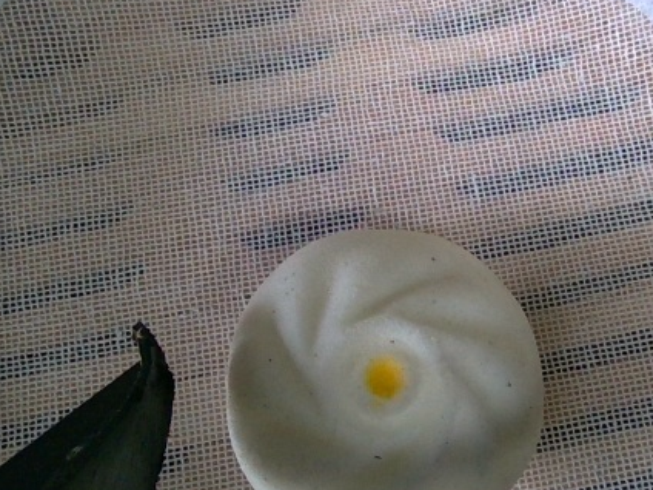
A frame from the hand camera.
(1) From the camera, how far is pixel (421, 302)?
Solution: The camera is 9.6 cm from pixel (421, 302).
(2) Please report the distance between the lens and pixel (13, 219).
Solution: The depth is 13.4 cm.
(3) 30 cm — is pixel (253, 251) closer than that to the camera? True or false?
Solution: true
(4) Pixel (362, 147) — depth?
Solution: It's 13.6 cm away.
